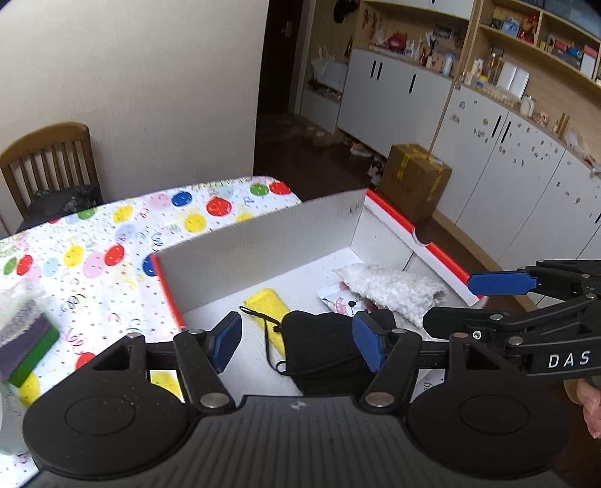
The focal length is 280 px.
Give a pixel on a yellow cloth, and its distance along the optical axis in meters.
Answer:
[268, 303], 0.328 meters

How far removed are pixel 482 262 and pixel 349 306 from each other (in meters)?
1.75

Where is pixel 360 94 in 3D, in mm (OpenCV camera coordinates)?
(524, -1310, 2076)

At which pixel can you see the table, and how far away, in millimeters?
(112, 240), 381 millimeters

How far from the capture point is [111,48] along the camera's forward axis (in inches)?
24.95

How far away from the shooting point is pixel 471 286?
0.21 metres

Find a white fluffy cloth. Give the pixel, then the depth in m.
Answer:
[390,289], 0.269 m

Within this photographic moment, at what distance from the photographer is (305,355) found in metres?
0.26

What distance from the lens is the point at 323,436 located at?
0.05 m

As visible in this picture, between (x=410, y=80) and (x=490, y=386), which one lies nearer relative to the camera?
(x=490, y=386)

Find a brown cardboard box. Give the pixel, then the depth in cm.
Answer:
[413,180], 163.0 cm

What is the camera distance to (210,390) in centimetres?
6.3

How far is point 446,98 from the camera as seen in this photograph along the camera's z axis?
1.47 meters

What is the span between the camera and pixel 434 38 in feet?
5.17

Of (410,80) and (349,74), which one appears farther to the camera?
(349,74)

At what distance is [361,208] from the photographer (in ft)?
1.27

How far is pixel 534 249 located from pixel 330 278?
162.7 cm

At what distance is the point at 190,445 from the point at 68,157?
1202 millimetres

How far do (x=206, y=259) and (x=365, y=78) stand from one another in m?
2.29

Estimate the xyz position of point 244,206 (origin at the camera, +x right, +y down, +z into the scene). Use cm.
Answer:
(-9.4, -7.6, 48.0)

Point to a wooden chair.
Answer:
[62, 133]

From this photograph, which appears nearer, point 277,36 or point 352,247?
point 352,247
